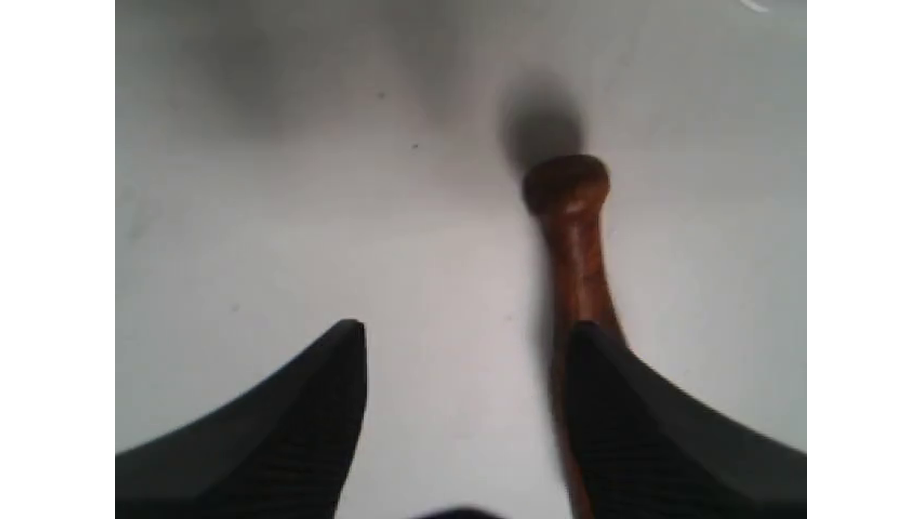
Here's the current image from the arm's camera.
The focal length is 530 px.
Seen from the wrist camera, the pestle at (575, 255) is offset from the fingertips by 0.033 meters right.
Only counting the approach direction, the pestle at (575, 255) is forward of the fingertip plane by 0.045 meters.
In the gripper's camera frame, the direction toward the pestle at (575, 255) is up.
